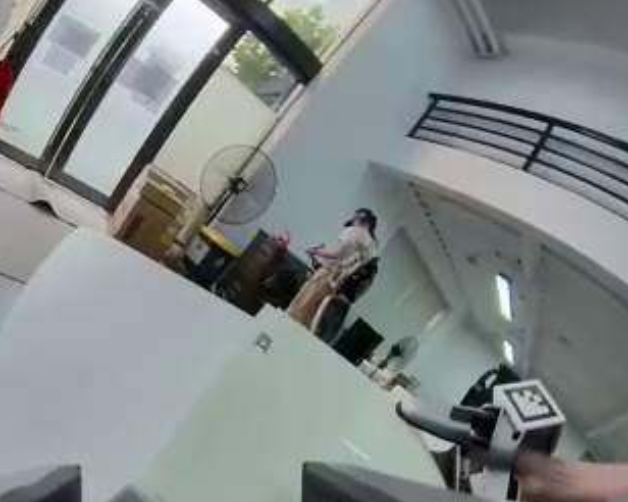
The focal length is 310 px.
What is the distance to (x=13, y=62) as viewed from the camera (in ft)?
5.412

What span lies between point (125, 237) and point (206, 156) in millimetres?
1326

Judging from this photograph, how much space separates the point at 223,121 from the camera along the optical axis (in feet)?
9.948

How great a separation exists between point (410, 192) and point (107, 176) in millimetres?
3794

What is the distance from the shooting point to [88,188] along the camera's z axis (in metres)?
2.441

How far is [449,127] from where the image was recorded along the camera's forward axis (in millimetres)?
3723

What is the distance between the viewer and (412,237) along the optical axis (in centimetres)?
492.6

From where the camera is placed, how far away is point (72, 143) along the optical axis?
7.260 ft

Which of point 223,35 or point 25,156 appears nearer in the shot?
point 25,156

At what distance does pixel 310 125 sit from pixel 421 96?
1.642 m

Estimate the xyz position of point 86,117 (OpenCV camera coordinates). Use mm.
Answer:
(-1902, -1341, 2224)

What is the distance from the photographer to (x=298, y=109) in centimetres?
319.4

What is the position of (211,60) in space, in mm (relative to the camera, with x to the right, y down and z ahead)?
(-837, -1881, 2725)

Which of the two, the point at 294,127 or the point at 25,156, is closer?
the point at 25,156

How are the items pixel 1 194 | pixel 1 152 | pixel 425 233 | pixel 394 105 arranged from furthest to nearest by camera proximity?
pixel 425 233 → pixel 394 105 → pixel 1 152 → pixel 1 194

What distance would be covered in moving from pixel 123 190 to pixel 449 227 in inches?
163.37

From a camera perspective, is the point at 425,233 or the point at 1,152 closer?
the point at 1,152

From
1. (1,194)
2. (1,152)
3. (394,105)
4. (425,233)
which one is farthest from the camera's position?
(425,233)

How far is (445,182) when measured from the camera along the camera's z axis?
10.494ft

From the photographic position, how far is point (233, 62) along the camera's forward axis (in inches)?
112.80

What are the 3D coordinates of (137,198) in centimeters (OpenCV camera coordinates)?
(-131.3, -45.9, 212.2)

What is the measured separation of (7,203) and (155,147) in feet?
5.171

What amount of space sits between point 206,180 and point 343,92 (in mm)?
1759
